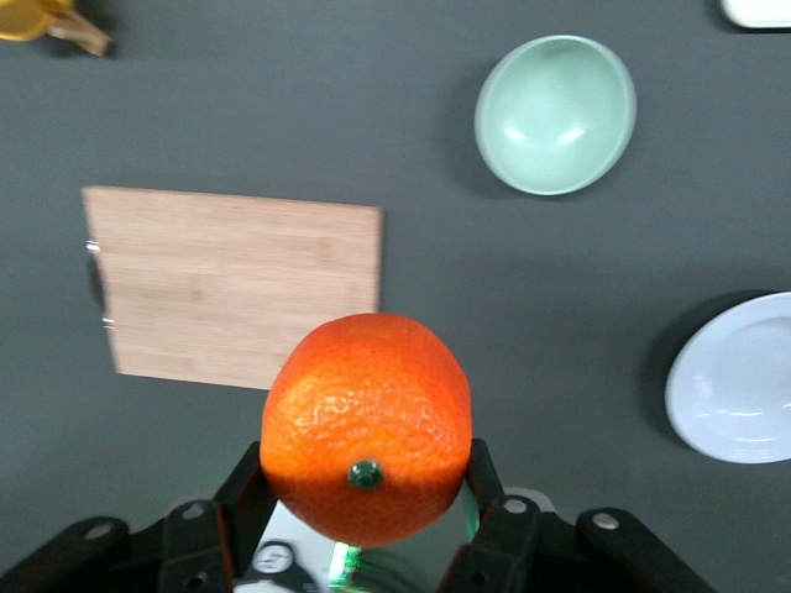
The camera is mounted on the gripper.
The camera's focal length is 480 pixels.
The orange — depth? Answer in inches. Roughly is fine.
Answer: 5
2 inches of clearance, enough for the pale green bowl? (yes/no)
Answer: no
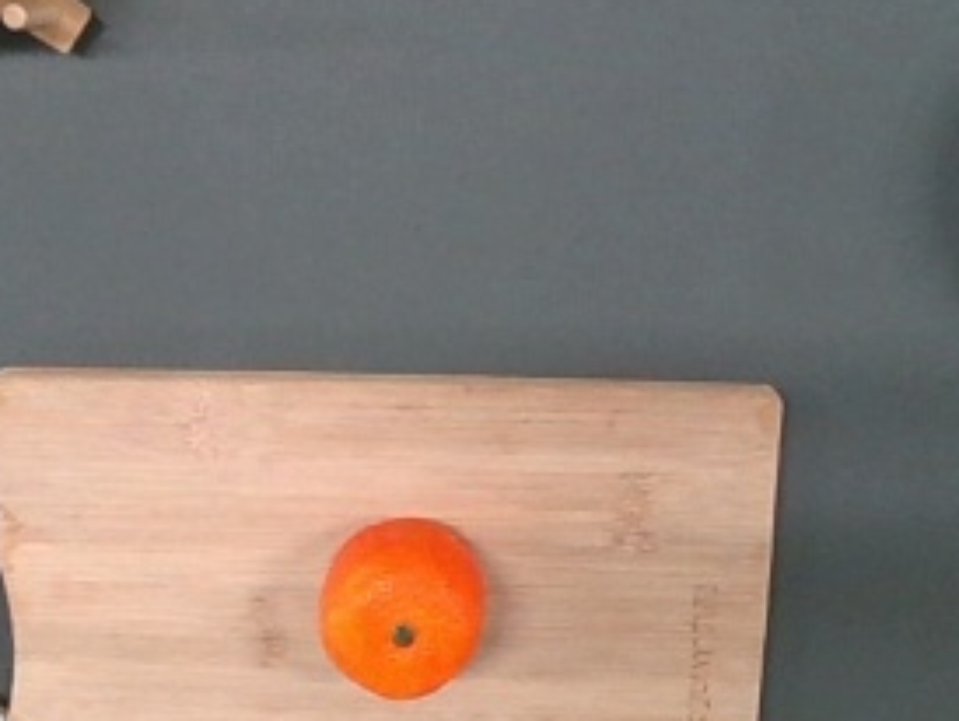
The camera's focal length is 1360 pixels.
The orange — depth? Answer in inches. Roughly is fine.
Answer: 21
3 inches of clearance, enough for the orange? (yes/no)
Answer: yes
